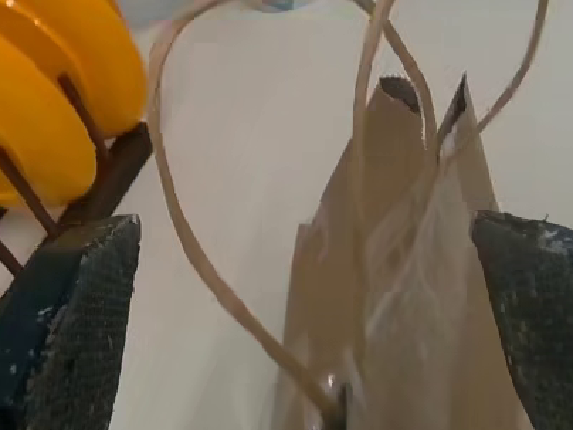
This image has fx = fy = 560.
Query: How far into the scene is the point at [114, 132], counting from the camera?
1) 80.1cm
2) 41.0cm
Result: 2)
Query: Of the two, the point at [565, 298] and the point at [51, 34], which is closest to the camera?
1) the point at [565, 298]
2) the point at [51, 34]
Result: 1)
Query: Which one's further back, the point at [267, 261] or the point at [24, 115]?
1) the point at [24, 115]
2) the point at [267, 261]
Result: 2)
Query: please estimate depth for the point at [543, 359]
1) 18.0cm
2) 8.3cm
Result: 2)
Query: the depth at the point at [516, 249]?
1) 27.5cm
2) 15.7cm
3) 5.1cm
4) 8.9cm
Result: 4)
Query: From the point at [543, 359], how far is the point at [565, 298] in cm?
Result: 1.1cm
